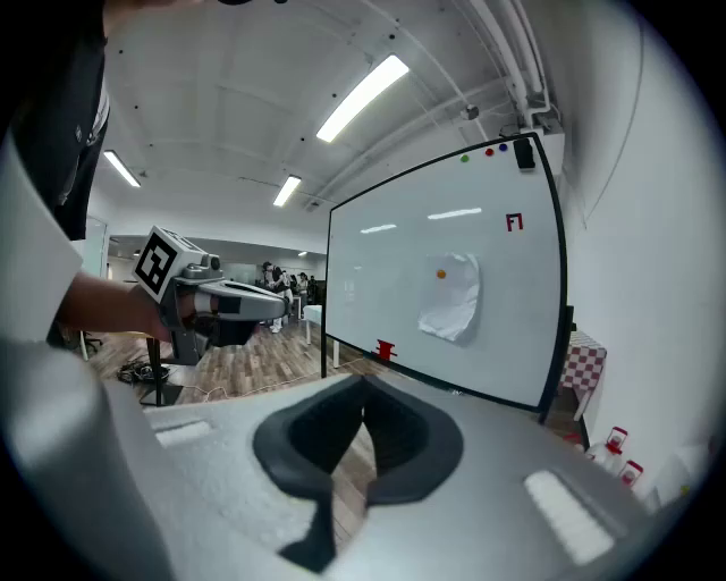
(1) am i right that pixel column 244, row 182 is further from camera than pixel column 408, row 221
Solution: Yes
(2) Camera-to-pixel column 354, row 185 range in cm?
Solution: 369.7
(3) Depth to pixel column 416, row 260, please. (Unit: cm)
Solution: 67.6
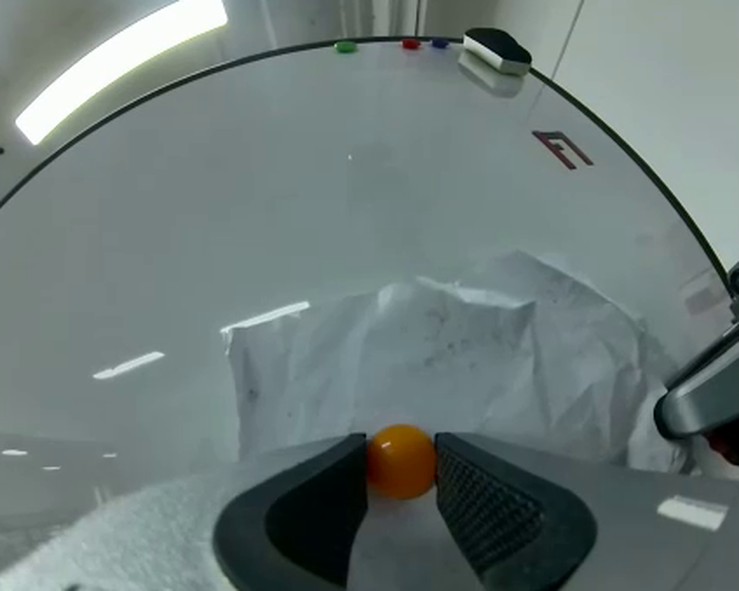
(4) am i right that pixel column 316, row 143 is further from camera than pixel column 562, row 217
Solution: Yes
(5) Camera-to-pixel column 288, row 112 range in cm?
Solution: 22.4
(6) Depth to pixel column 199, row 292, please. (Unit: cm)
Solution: 14.2
